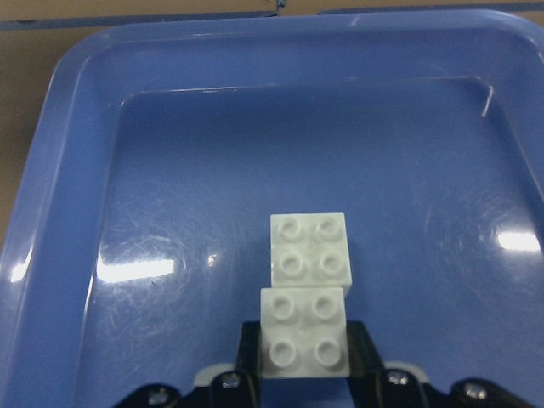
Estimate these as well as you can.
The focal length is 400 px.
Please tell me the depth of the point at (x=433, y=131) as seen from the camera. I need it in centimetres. 21.7 cm
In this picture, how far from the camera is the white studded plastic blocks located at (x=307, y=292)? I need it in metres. 0.152 m
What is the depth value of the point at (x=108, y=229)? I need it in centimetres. 19.0 cm
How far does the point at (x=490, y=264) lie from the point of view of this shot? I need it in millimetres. 179 mm
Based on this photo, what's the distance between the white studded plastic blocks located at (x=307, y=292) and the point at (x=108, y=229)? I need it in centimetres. 10.2 cm
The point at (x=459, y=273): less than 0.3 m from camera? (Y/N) Y
